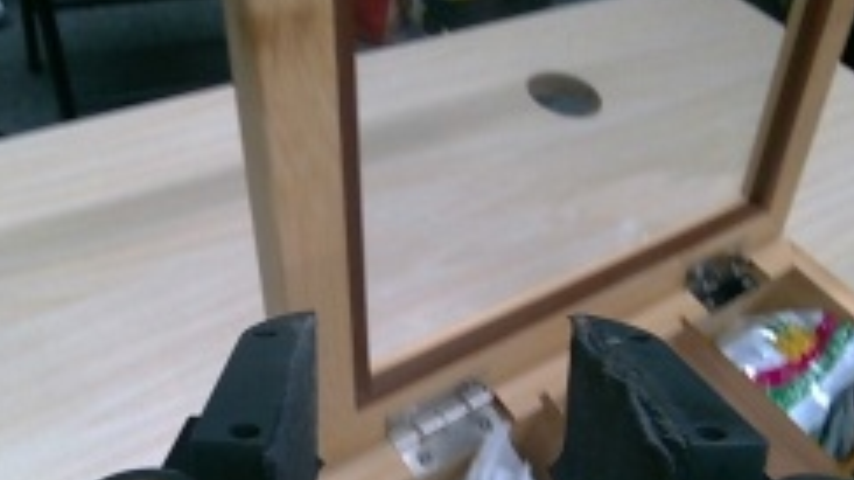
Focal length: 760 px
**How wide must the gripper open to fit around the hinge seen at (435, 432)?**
1.9 centimetres.

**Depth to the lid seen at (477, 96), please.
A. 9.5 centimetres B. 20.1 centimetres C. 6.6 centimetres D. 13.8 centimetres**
B. 20.1 centimetres

